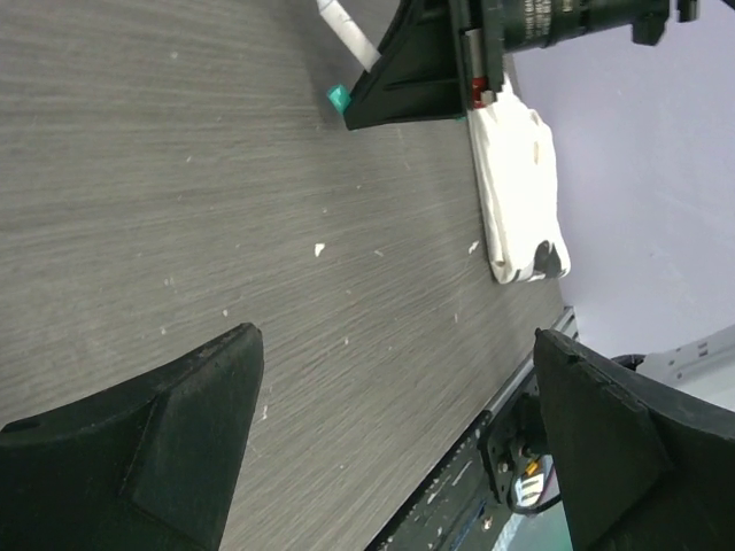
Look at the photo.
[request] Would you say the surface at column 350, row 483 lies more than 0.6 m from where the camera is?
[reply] no
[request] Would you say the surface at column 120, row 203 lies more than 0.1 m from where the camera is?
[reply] yes
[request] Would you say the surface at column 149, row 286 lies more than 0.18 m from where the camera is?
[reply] yes
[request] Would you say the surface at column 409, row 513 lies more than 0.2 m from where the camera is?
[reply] yes
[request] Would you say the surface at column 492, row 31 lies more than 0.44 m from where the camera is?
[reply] no
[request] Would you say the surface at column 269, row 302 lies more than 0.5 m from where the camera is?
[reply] no
